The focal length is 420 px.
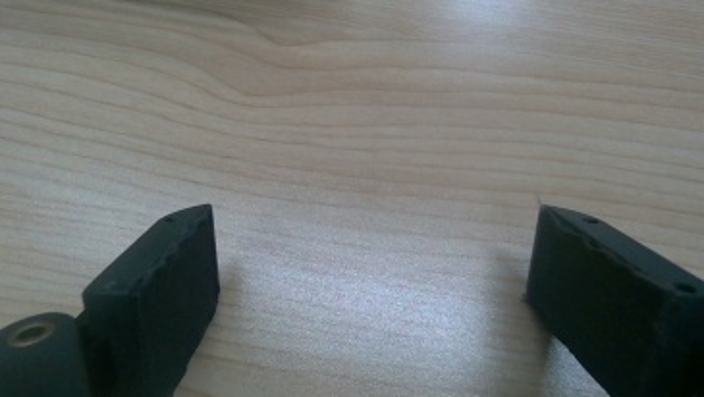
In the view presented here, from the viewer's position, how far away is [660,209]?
0.390 feet

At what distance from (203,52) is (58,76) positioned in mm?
49

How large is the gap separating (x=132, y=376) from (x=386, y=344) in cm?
5.6

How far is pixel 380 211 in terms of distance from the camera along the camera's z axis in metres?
0.116

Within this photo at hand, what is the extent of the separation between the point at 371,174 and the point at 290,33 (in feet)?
0.216

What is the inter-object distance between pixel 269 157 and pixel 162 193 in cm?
3.2

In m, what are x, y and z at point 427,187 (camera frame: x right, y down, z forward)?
(0.021, -0.003, 0.120)

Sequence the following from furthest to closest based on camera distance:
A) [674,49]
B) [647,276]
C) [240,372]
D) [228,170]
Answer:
[674,49] > [228,170] > [240,372] > [647,276]

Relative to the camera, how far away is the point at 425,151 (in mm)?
126

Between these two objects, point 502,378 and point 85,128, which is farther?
point 85,128

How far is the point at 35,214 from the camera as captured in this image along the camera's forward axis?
0.365 feet

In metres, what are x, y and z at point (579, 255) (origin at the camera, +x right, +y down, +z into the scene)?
(0.040, 0.010, 0.075)

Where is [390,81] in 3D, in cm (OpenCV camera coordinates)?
(1.3, -3.9, 14.0)

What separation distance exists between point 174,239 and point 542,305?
0.078m

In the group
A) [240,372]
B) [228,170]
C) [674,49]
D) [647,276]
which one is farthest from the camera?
[674,49]

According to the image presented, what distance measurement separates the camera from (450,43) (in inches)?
5.91

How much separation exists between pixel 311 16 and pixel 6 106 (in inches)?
4.18

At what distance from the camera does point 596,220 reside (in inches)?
3.19

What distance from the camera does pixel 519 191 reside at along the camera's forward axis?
0.120 metres

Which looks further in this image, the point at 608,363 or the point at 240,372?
the point at 240,372

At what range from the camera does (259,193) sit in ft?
0.384

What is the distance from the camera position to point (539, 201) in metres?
0.119

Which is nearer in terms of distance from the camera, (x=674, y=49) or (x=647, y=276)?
(x=647, y=276)
